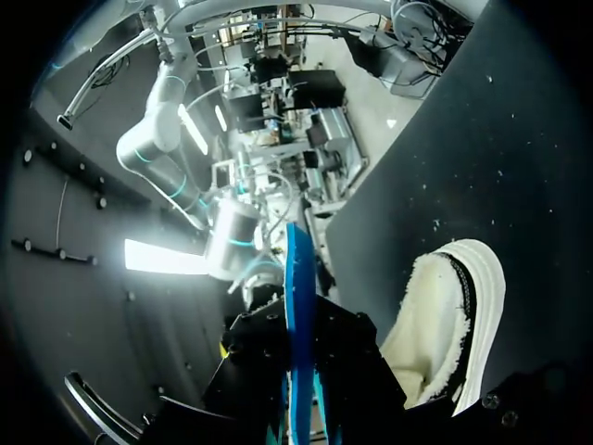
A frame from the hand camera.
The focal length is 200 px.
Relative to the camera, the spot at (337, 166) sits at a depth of 2134 millimetres.
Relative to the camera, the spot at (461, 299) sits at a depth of 82 millimetres.
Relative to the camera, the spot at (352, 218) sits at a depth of 401 millimetres.
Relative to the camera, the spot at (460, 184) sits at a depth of 115 millimetres.
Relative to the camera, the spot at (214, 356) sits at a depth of 3401 millimetres.
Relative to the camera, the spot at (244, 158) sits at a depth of 1724 millimetres.
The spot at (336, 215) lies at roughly 511 millimetres from the camera.
